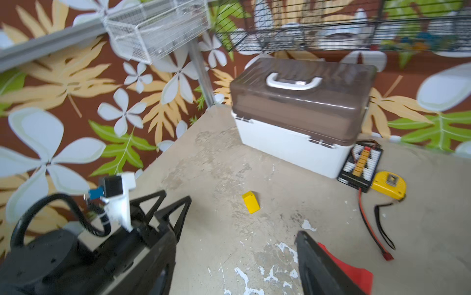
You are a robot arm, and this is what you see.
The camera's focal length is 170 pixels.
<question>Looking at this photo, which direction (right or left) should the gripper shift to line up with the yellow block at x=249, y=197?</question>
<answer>right</answer>
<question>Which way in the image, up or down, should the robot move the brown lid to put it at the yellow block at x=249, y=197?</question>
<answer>down</answer>
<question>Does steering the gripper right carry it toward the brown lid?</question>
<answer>yep</answer>
